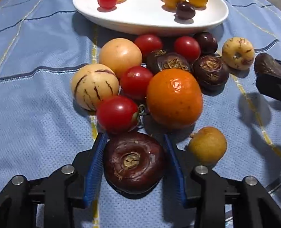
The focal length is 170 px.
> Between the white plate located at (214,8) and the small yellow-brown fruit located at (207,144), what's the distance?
25.0 centimeters
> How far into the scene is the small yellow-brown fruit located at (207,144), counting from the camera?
10.9 centimeters
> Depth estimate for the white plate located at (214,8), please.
23.5 centimeters
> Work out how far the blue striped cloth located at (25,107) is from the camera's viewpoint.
14.5 centimeters
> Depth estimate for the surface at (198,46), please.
17.0 centimeters
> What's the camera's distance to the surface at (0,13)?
28.3 centimeters
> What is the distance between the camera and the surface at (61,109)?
14.5 centimeters
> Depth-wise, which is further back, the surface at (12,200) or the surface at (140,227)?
The surface at (140,227)
